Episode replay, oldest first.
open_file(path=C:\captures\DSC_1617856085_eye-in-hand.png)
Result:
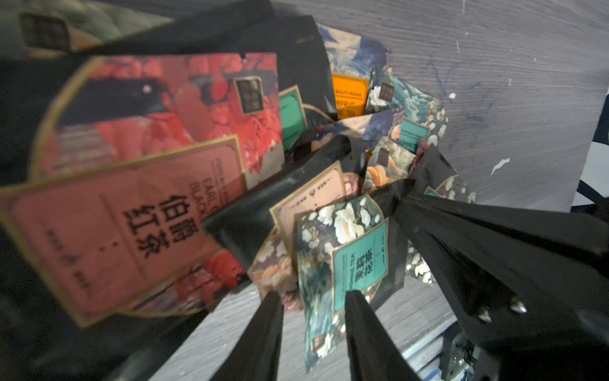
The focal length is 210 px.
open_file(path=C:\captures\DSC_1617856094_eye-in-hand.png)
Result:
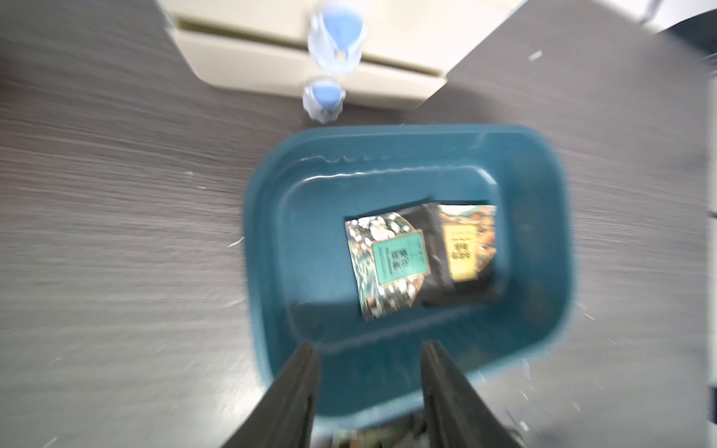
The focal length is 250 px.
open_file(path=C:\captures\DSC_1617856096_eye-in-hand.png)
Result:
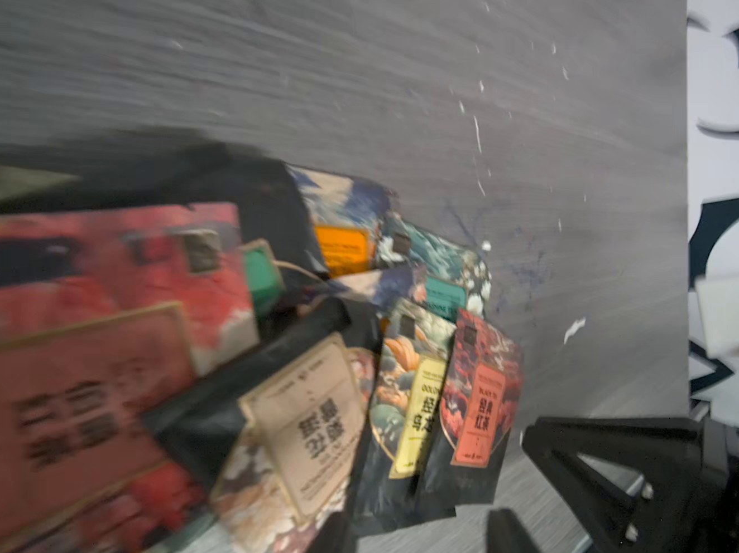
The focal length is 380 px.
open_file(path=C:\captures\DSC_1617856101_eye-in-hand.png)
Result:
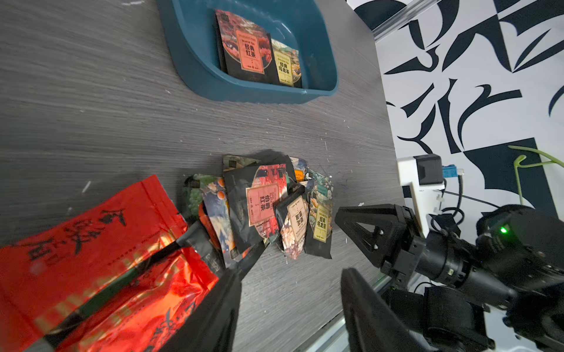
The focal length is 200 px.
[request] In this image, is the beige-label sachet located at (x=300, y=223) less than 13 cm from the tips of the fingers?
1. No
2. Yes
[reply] 1
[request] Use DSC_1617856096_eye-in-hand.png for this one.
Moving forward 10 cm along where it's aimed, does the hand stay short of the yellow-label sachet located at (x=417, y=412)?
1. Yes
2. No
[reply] 2
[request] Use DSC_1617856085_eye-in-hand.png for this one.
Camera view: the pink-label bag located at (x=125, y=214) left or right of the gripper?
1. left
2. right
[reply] 1
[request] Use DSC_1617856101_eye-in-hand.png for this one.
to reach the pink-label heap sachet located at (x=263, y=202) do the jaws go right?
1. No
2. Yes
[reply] 1
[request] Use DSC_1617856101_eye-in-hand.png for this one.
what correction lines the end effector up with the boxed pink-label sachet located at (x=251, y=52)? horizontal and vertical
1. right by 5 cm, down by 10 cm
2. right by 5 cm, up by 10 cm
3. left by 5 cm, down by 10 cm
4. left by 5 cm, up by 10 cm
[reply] 4
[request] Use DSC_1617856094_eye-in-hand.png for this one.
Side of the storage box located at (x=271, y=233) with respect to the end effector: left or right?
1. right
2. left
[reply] 2
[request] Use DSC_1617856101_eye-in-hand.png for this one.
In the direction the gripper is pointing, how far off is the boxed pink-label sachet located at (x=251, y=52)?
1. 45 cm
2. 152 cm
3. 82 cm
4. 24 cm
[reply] 4
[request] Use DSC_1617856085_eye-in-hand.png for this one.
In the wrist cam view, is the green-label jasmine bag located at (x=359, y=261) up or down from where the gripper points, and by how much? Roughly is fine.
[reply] Up by 1 cm.
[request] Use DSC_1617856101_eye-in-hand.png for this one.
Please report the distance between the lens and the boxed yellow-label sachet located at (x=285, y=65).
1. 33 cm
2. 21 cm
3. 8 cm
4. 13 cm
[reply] 1
